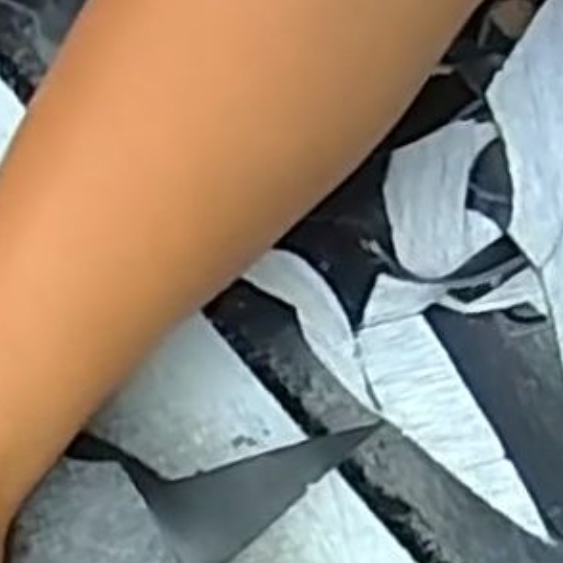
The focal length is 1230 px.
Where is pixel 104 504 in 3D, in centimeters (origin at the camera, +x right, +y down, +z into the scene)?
(-5.6, 7.1, 39.3)

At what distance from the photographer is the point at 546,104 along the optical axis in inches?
15.95

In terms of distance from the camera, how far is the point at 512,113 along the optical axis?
0.407 meters

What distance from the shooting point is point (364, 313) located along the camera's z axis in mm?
420

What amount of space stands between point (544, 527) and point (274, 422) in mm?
97

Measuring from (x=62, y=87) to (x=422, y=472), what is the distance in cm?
17.1

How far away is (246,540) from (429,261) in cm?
11.9

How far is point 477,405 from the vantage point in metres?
0.414

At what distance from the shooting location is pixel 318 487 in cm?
38.5

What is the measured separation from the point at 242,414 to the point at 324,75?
0.371 ft

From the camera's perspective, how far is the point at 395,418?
41.9 cm

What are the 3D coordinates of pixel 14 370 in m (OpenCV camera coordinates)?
(-0.074, 0.025, 0.350)

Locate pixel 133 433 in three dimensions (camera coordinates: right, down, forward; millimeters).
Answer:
(-48, 49, 401)

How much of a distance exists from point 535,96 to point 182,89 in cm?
12.8

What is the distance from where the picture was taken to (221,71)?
34.1 centimetres

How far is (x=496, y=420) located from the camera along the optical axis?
16.57 inches

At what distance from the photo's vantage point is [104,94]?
0.342 metres
